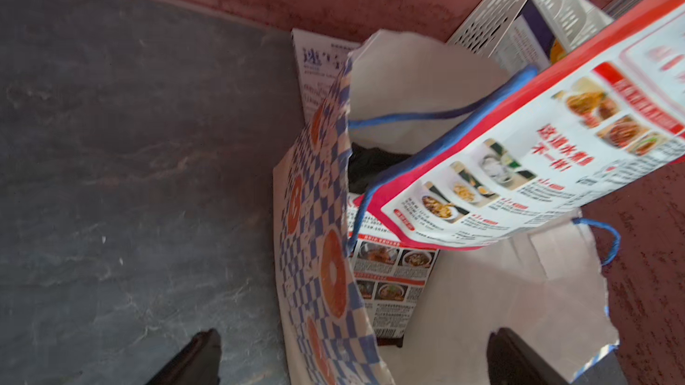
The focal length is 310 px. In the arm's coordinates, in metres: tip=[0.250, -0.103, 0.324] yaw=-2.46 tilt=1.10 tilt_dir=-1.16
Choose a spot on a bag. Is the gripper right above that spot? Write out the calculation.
Bag: pixel (327, 277)
Spot straight below the gripper: (219, 370)
Offset right in the picture ~ 0.024 m
Offset up in the picture ~ 0.040 m
Picture right, in the arm's axes = (cos(yaw), sin(yaw)) = (cos(-2.46), sin(-2.46)) = (-0.777, -0.630)
Picture up, in the arm's axes = (-sin(yaw), cos(yaw)) = (0.630, -0.777)
Move = offset right * picture right + offset up * picture up = 0.024 * (-0.777, -0.630) + 0.040 * (0.630, -0.777) = (0.007, -0.046) m
Goal = tip + move = (0.250, -0.103) + (0.007, -0.046) = (0.257, -0.149) m
Length of the move = sqrt(0.007**2 + (-0.046)**2) = 0.047 m
Lined up (within 0.02 m)? 0.047 >= 0.02, so no
